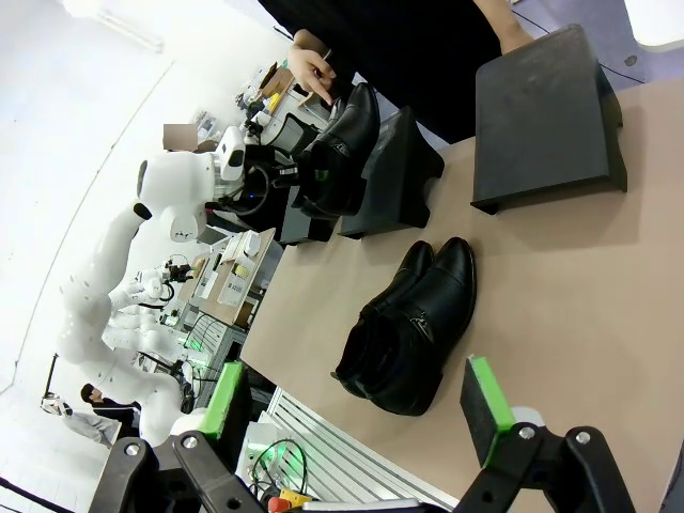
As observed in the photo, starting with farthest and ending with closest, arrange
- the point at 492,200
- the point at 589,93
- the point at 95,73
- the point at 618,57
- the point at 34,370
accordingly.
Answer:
1. the point at 95,73
2. the point at 34,370
3. the point at 618,57
4. the point at 492,200
5. the point at 589,93

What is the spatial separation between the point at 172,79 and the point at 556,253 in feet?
18.83

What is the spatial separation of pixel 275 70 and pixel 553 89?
4974 millimetres

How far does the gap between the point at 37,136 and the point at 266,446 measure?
16.280 feet

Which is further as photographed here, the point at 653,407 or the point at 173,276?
the point at 173,276

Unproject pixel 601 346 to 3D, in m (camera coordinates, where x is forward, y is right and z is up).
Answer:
(0.340, 0.273, -0.087)

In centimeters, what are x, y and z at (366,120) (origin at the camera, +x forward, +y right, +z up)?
(70.5, 4.4, 27.5)

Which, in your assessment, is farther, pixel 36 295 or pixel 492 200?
pixel 36 295

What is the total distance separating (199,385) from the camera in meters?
2.00

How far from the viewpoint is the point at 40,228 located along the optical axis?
365.5 centimetres

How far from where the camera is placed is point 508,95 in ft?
1.62

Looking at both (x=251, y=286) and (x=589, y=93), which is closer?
(x=589, y=93)

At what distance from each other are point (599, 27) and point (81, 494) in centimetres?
508.4

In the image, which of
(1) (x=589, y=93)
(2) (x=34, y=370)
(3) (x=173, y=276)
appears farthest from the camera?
(2) (x=34, y=370)

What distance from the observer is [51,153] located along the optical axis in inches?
147.38

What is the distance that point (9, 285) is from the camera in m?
3.36

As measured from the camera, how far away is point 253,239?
2308 mm

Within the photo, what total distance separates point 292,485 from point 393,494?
36.8 centimetres

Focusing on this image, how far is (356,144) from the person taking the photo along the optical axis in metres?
0.70

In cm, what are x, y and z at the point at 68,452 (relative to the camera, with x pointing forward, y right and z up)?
(276.8, -267.0, -183.4)

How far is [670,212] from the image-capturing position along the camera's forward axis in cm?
31.7

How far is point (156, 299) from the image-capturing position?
208.2 cm

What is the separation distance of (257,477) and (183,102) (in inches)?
208.15
